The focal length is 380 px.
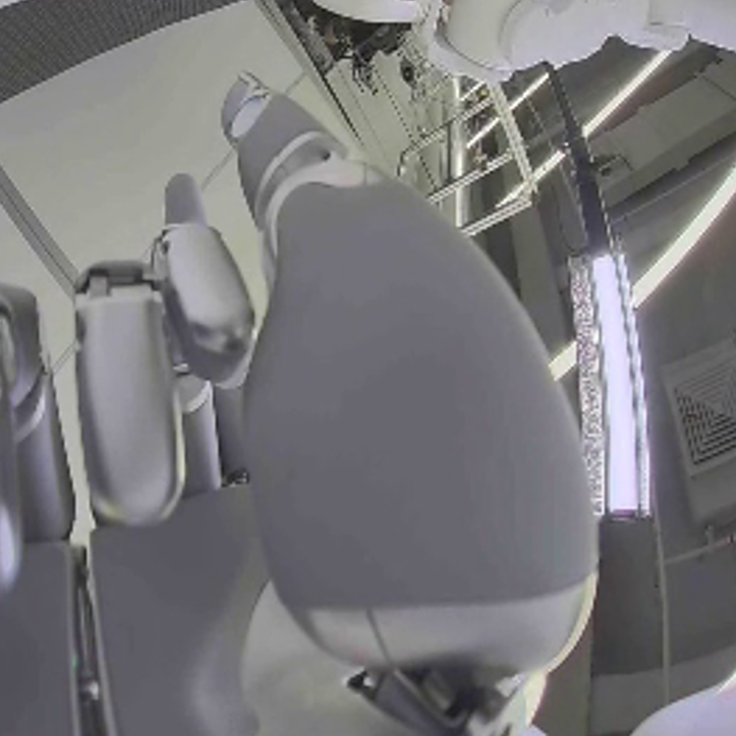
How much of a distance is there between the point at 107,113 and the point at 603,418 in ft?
4.20

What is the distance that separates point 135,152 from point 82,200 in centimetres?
20.0

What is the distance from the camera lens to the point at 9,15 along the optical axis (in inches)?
5.19

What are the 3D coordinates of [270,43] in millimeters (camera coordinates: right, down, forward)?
(-322, -926, 1103)

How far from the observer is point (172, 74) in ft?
2.83

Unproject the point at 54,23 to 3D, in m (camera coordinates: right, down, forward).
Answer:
(-0.265, -0.229, 0.187)

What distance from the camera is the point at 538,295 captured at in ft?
8.87

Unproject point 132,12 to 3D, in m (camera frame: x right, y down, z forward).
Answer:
(-0.259, -0.319, 0.287)

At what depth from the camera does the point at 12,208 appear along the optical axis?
2.019 ft

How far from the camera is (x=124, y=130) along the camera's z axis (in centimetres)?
81.5

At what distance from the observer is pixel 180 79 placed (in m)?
0.89

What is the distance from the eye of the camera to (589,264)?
65.1cm

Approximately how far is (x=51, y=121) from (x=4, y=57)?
2.440 feet

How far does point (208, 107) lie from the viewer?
101.7 cm

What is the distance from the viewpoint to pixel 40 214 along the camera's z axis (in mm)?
692

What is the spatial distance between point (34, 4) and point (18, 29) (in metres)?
0.02
